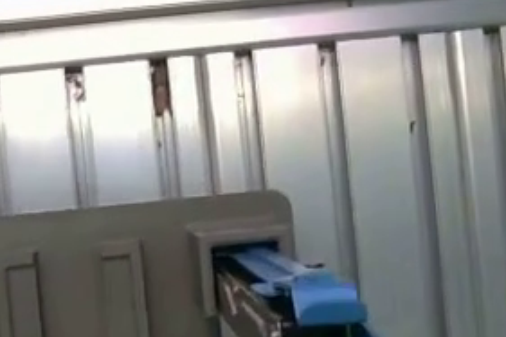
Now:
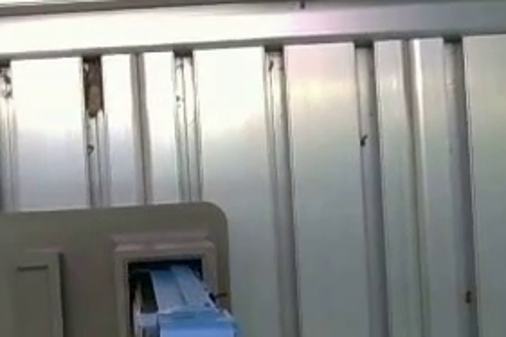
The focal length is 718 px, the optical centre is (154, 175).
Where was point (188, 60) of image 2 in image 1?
[246, 59]
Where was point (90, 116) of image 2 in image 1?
[158, 115]
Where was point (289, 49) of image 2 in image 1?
[340, 45]
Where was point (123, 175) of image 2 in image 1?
[191, 169]
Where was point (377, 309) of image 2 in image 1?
[432, 283]
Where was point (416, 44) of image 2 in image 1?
[458, 35]
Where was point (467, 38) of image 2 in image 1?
[504, 28]
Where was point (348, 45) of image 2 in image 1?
[395, 39]
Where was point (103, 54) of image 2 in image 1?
[169, 57]
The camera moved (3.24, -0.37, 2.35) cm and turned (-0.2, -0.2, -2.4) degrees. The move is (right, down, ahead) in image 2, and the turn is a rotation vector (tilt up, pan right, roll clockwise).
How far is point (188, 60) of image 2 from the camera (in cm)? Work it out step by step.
In image 1: (246, 59)
Lens distortion: small
With the camera's turn undone = (246, 59) rotated by (0.2, 0.2, 2.4) degrees = (253, 60)
Disparity in x = 253 - 188 = 65 px
Pixels from centre = 253 - 154 = 99 px
Depth = (focal length · move right - pixels from centre · move ahead) / disparity = (718 · 3.24 - 99 · 2.35) / 65 = (2326.32 - 232.65) / 65 = 2093.67 / 65 = 32.2 cm
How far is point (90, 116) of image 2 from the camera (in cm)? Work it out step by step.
In image 1: (158, 115)
Lens distortion: small
With the camera's turn undone = (158, 115) rotated by (0.2, 0.2, 2.4) degrees = (163, 113)
Disparity in x = 163 - 90 = 73 px
Pixels from centre = 163 - 154 = 9 px
Depth = (focal length · move right - pixels from centre · move ahead) / disparity = (718 · 3.24 - 9 · 2.35) / 73 = (2326.32 - 21.15) / 73 = 2305.17 / 73 = 31.6 cm
